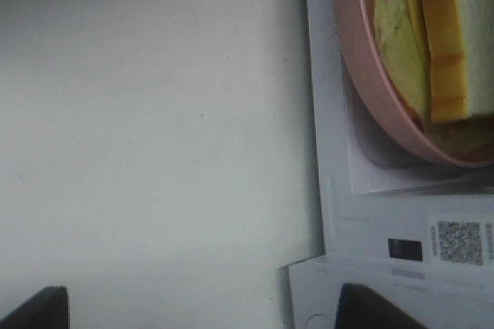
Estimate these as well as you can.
With the camera held level facing north, which way from centre lies the sandwich at pixel column 440, row 55, west or east?
A. east
B. west
Answer:
A
For a person standing where the camera is and facing the same way, which hand, left or right, is nearer to the plate at pixel column 366, row 83?
A. left
B. right
Answer:
B
Ranked by vertical place in the image, with rank 1 nearest the top edge, which of the sandwich at pixel column 440, row 55 or the qr sticker at pixel column 459, row 242 has the higher-numbered rank?
A. the qr sticker
B. the sandwich
Answer:
A
